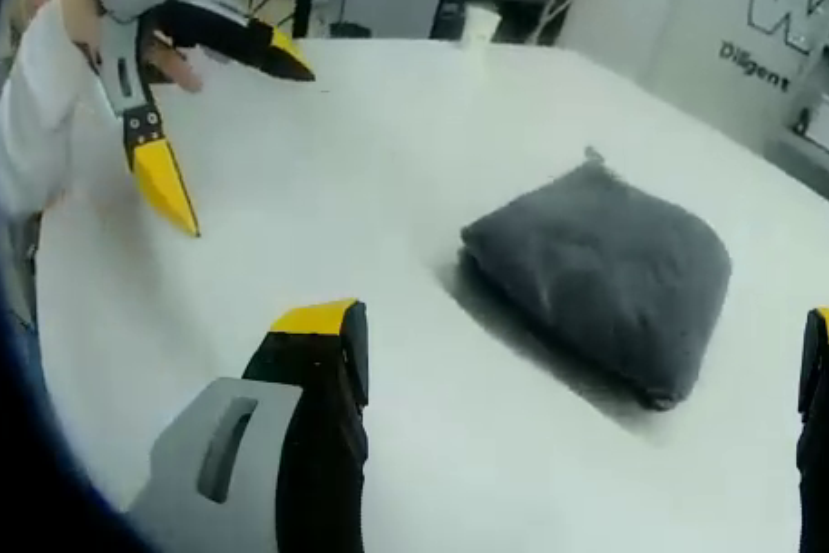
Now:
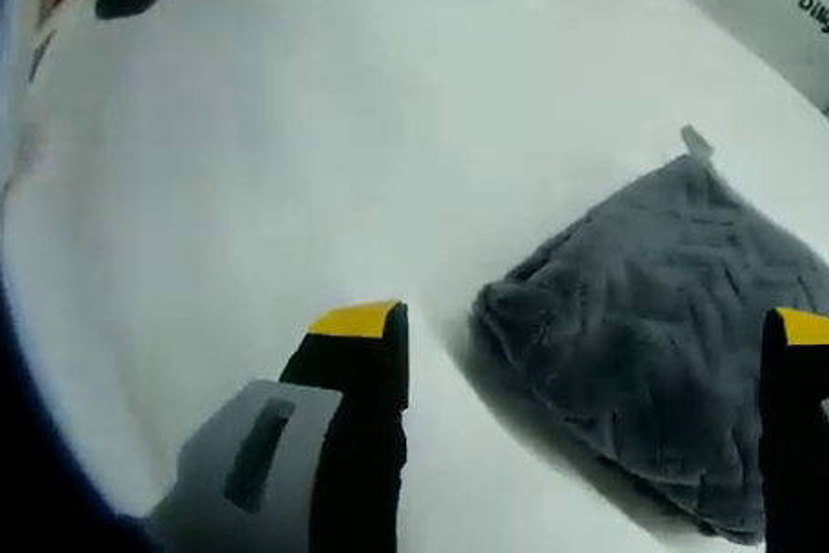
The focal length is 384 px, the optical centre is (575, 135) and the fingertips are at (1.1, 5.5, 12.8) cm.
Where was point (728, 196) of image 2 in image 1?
[617, 184]
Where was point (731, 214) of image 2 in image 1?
[621, 195]
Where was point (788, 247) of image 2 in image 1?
[664, 210]
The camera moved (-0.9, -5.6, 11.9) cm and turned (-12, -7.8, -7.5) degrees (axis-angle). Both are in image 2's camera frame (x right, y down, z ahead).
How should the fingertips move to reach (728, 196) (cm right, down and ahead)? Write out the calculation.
Same point in image 1: (617, 184)
Lens distortion: small
Corrected for the turn = (617, 184) rotated by (12, 7.8, 7.5) degrees = (669, 112)
Parallax in y = 112 - 196 = -84 px
Pixels from centre = 112 - 135 = -23 px
Depth = (focal length * move down - pixels from centre * move ahead) / parallax = (384 * (-5.6) - (-23) * 11.9) / (-84) = (-2150.4 - (-273.7)) / (-84) = -1876.7 / (-84) = 22.3 cm
Right of the camera ≈ 9.6 cm
Down from the camera ≈ 3.8 cm
From the fingertips = (right, down, depth) - fingertips = (9.6, 3.8, 22.3) - (1.1, 5.5, 12.8) = (8.5, -1.7, 9.5) cm
Is that point where the fingertips would close? no
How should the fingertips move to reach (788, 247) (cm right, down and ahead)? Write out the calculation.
Same point in image 1: (664, 210)
Lens distortion: too large to triangulate
Estimated depth ≈ 19.4 cm
Right of the camera ≈ 12.5 cm
Down from the camera ≈ 6.6 cm
From the fingertips = (right, down, depth) - fingertips = (12.5, 6.6, 19.4) - (1.1, 5.5, 12.8) = (11.4, 1.1, 6.6) cm
Is that point where the fingertips would close? no
